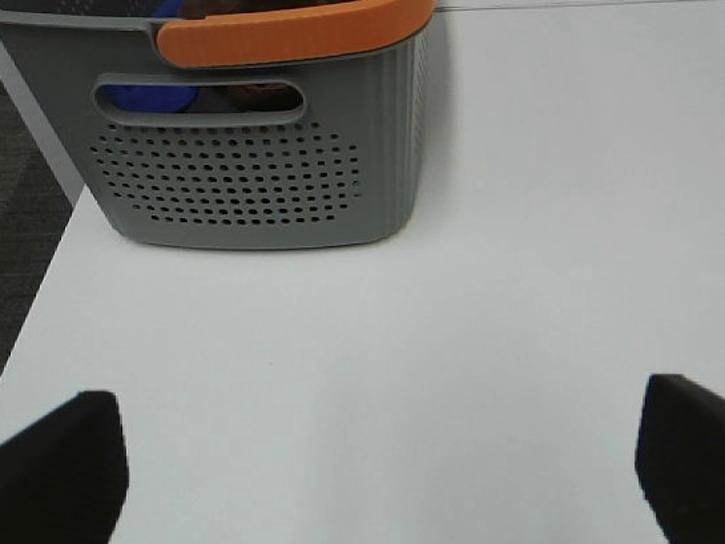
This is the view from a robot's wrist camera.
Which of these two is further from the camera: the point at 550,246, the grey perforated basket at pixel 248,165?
The point at 550,246, I'd say.

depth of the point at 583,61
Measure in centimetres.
Roughly 61.7 centimetres.

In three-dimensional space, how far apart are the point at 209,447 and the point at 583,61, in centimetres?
Straight line: 48.1 centimetres.

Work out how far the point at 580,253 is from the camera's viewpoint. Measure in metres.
That's 0.467 metres.

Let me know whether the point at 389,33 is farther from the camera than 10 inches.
yes

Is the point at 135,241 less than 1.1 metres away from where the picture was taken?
yes

